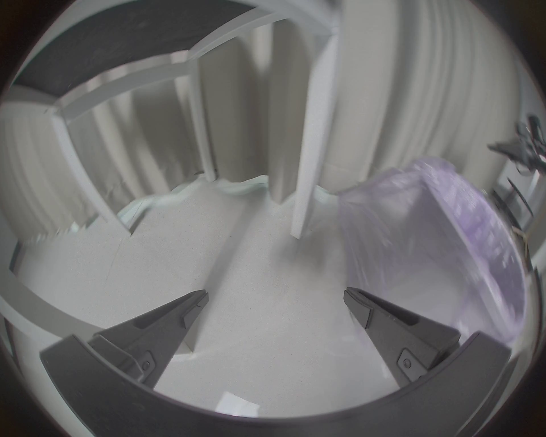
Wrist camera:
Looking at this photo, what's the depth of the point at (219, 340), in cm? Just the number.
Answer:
20.0
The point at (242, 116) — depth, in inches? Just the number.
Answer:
12.7
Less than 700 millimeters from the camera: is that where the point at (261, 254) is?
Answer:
Yes.
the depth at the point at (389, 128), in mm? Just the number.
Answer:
302
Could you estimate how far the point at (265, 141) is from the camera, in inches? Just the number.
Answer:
15.2
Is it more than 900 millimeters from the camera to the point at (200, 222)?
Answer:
No.
